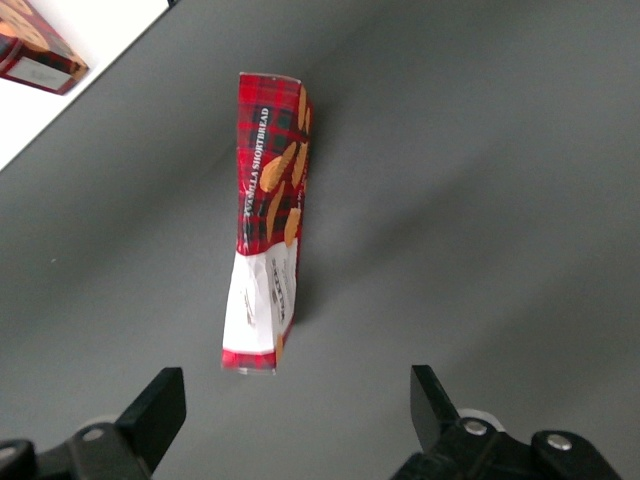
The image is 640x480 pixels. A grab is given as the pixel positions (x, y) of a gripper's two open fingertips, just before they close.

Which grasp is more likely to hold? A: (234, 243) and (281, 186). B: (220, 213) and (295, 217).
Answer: B

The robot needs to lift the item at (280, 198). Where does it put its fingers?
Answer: [[211, 215], [303, 242]]

